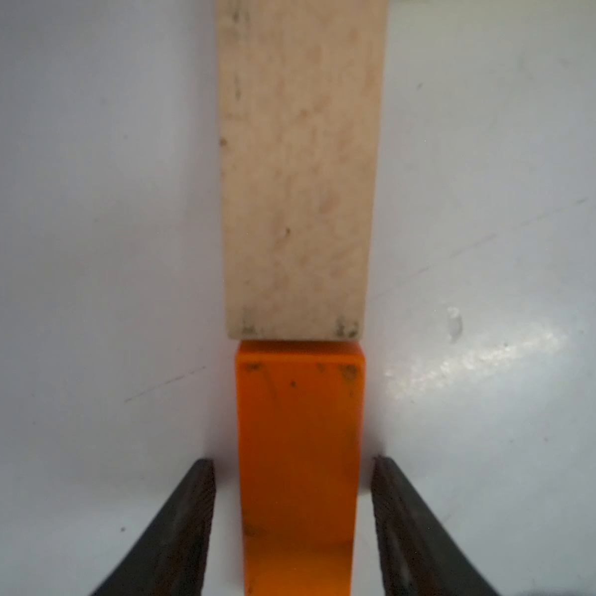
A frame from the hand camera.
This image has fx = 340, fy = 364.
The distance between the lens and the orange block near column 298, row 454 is 0.076 m.
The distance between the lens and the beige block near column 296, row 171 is 0.061 m.
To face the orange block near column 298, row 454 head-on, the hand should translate 0.001 m right and 0.023 m up.
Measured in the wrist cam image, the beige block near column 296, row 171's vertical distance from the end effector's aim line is 0.079 m up.
